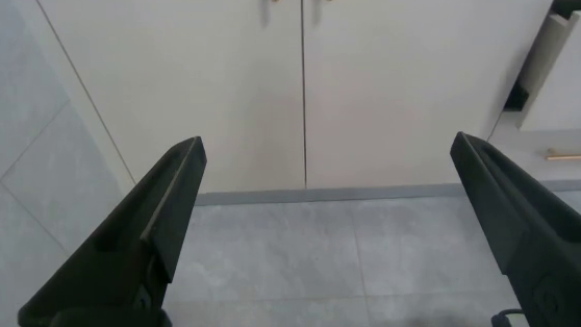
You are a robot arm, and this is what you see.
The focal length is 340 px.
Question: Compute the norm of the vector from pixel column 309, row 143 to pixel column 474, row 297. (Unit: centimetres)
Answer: 53.7cm

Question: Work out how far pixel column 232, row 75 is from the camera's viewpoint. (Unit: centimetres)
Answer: 63.1cm

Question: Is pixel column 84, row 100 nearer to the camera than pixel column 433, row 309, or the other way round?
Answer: pixel column 84, row 100

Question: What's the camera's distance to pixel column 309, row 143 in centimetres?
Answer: 76.0cm

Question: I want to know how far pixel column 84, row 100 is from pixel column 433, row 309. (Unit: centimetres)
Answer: 86.7cm

